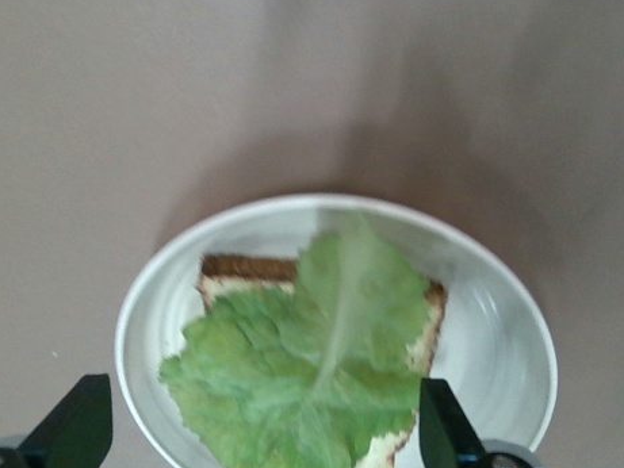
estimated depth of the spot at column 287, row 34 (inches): 7.6
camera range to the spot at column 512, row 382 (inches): 9.7
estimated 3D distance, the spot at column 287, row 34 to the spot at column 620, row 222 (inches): 6.1
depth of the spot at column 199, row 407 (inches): 9.2
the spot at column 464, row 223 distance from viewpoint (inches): 8.9
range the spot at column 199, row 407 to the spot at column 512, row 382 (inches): 5.6
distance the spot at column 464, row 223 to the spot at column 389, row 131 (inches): 2.1
